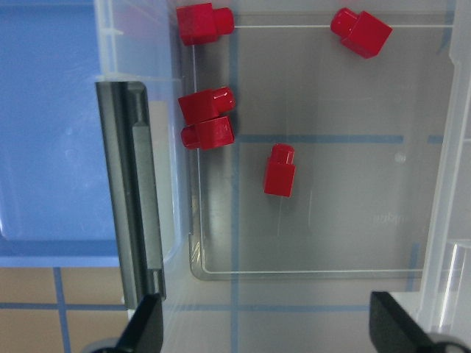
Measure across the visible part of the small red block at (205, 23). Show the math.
Actual span ≈ 5.7 cm
Edge pixels: (179, 27), (233, 19)
Apparent span = √((233 - 179)² + (27 - 19)²) = 55 px
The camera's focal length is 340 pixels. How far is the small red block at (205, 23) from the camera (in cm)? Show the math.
Distance = focal length · actual span / apparent span = 340 · 5.7 / 55 = 35.2 cm
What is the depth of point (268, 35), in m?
0.387
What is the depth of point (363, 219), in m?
0.439
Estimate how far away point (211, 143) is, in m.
0.377
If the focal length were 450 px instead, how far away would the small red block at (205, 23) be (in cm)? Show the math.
Distance = focal length · actual span / apparent span = 450 · 5.7 / 55 = 46.6 cm
